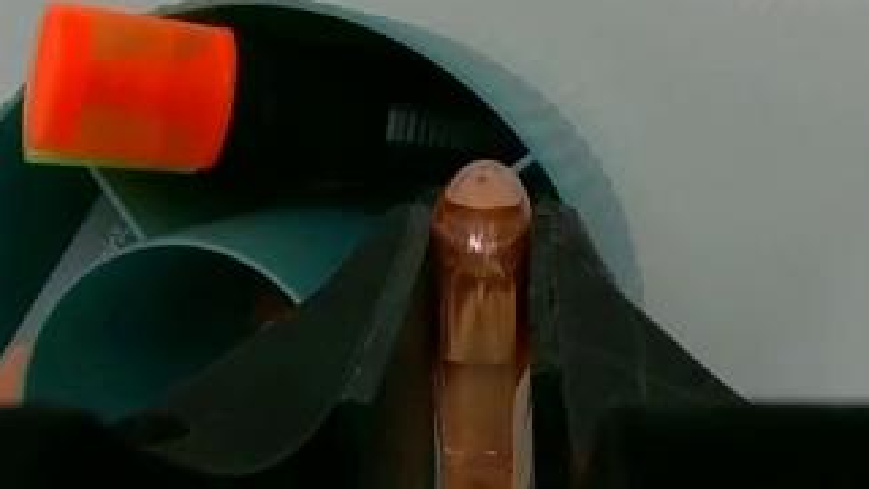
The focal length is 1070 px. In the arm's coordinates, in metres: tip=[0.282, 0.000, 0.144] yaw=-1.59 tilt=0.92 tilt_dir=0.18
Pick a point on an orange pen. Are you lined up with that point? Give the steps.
Orange pen: pixel (482, 403)
Where the gripper would land if it went straight down: (628, 183)
Error right in the image ≈ 0.005 m (measured parallel to the ground, though from here the point appears left of the landing spot)
Error up in the image ≈ -0.018 m
Image right, in the arm's axes = (cos(yaw), sin(yaw)) = (cos(-1.59), sin(-1.59)) = (-0.019, -1.000)
Image up, in the arm's axes = (-sin(yaw), cos(yaw)) = (1.000, -0.019)
Move = error right × image right + error up × image up = 0.005 × (-0.019, -1.000) + (-0.018) × (1.000, -0.019) = (-0.018, -0.005) m
New position = tip + move = (0.282, 0.000) + (-0.018, -0.005) = (0.264, -0.005) m
Length of the move = √((-0.018)² + (-0.005)²) = 0.019 m
Lined up (within 0.02 m)? 0.019 < 0.02, so yes
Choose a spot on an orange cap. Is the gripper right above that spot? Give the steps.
Orange cap: pixel (131, 85)
Where the gripper would land if it went straight down: (628, 183)
Error right in the image ≈ -0.071 m
Error up in the image ≈ 0.024 m
Image right, in the arm's axes = (cos(yaw), sin(yaw)) = (cos(-1.59), sin(-1.59)) = (-0.019, -1.000)
Image up, in the arm's axes = (-sin(yaw), cos(yaw)) = (1.000, -0.019)
Move = error right × image right + error up × image up = -0.071 × (-0.019, -1.000) + 0.024 × (1.000, -0.019) = (0.025, 0.071) m
New position = tip + move = (0.282, 0.000) + (0.025, 0.071) = (0.307, 0.071) m
Length of the move = √(0.025² + 0.071²) = 0.075 m
Lined up (within 0.02 m)? 0.075 ≥ 0.02, so no
